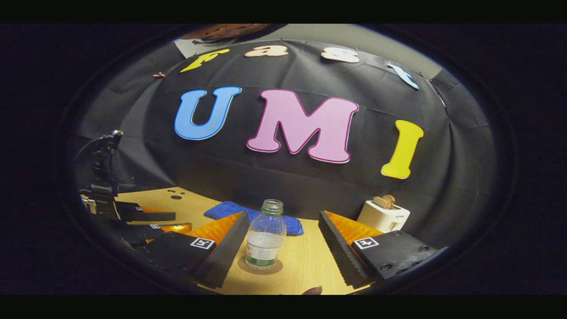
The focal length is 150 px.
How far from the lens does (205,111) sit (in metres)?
0.593

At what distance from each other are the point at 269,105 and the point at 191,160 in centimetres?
47.2

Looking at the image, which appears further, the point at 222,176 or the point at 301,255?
the point at 222,176

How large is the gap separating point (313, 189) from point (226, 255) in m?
0.547

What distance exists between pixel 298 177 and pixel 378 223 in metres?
0.413

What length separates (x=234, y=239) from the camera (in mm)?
98

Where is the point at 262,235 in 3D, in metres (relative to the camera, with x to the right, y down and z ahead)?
(-0.032, 0.125, 0.237)

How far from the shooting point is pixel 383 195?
57.1 centimetres

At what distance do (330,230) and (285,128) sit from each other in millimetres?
522

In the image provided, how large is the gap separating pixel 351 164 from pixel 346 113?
9.79 inches

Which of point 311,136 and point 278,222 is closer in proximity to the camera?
point 278,222

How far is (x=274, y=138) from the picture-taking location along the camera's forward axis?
573 mm

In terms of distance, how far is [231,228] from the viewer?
0.107m

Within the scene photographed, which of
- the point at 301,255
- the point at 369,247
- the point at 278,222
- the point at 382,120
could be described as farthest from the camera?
the point at 382,120

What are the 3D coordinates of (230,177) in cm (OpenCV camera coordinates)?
(-22.2, 1.8, 62.5)

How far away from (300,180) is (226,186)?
0.336m

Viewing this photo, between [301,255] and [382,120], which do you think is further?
[382,120]

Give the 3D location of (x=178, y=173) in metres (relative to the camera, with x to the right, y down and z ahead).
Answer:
(-0.535, 0.000, 0.630)

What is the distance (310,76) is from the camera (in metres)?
0.517

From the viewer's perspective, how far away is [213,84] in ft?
1.846

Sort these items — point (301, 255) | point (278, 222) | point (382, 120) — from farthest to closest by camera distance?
point (382, 120) → point (301, 255) → point (278, 222)

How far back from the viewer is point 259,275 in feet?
0.828

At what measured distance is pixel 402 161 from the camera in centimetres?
52.9
